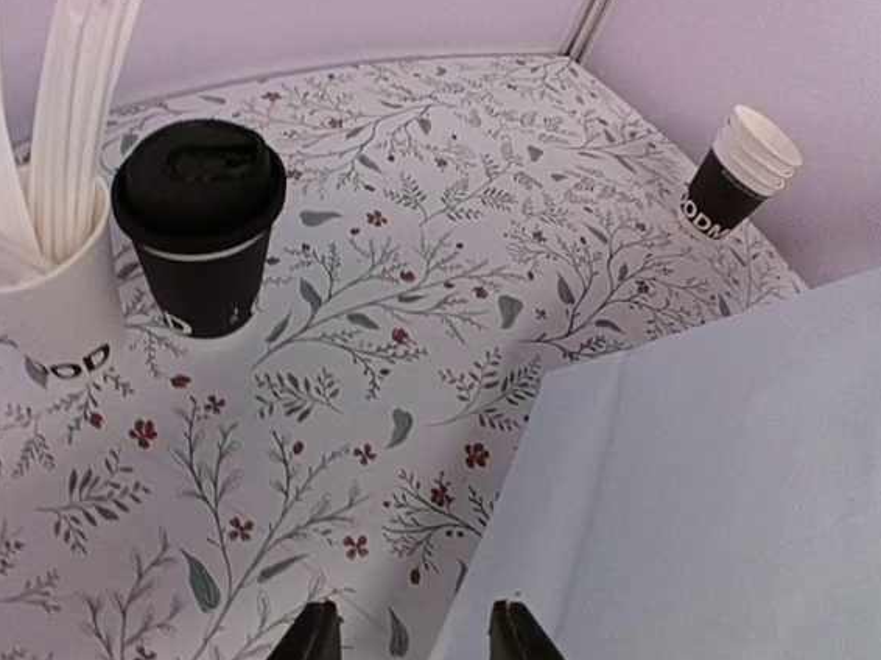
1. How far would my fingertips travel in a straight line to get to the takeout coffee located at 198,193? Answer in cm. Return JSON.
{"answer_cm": 20.3}
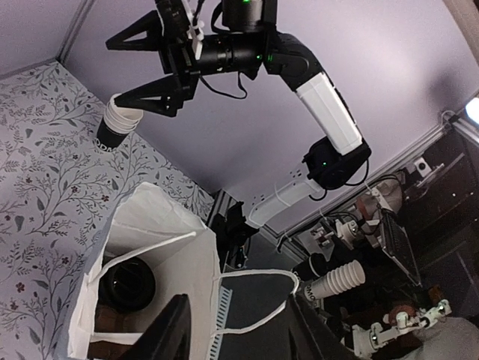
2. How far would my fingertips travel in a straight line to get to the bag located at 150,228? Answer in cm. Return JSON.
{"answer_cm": 26.0}
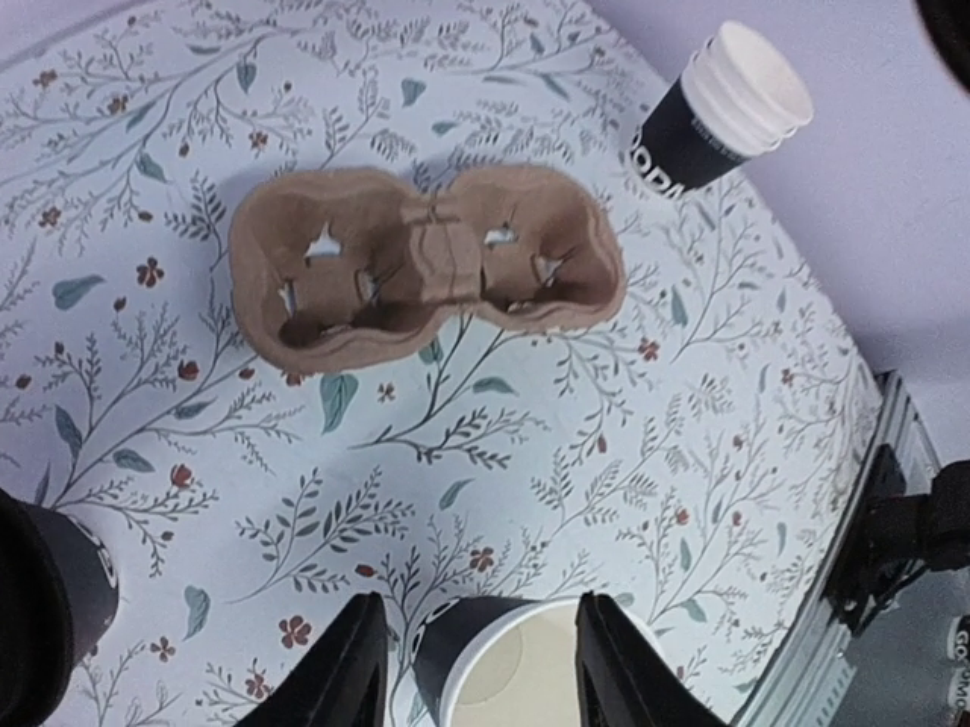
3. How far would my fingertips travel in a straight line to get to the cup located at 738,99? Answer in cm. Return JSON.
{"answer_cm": 32.4}
